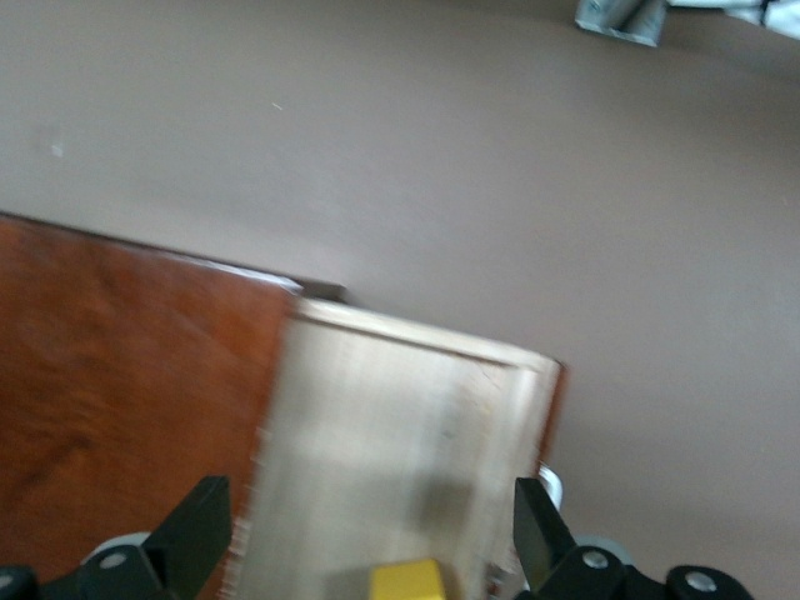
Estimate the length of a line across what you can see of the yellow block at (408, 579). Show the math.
True size ≈ 5.2 cm
Endpoints: (371, 579), (440, 579)
Size in pixels = 440 - 371 = 69 px
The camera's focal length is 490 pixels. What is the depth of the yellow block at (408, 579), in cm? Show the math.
Depth = focal length · true size / size in pixels = 490 · 5.2 / 69 = 36.9 cm
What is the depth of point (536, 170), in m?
0.480
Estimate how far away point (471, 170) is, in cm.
48.0
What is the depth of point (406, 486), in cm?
37.3
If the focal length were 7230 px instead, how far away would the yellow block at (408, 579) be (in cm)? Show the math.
Depth = focal length · true size / size in pixels = 7230 · 5.2 / 69 = 544.9 cm
